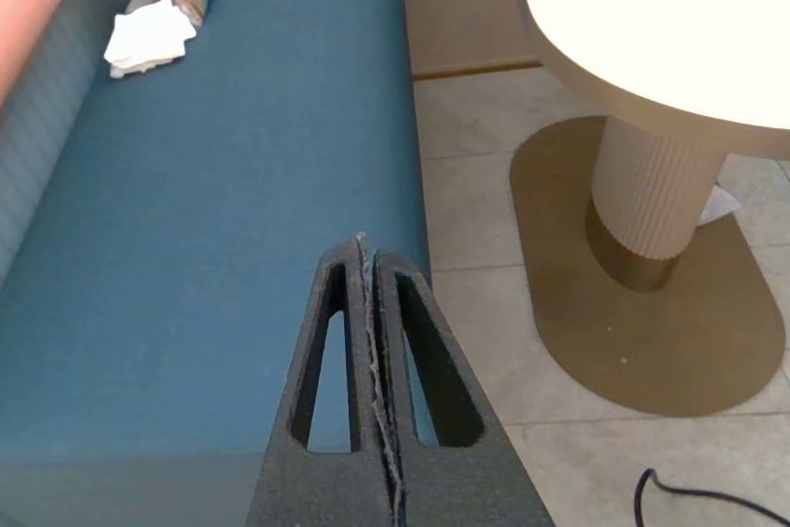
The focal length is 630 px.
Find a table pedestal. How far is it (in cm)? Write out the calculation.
Location: (654, 307)
Edges: (533, 304), (740, 231)
Span in pixels = sqrt((740 - 533)^2 + (304 - 231)^2) = 219 px
Physical span: about 38.9 cm
Distance from the camera = focal length * physical span / span in pixels = 630 * 38.9 / 219 = 111.9 cm
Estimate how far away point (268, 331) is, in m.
0.675
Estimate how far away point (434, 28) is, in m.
1.501
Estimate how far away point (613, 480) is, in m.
0.907
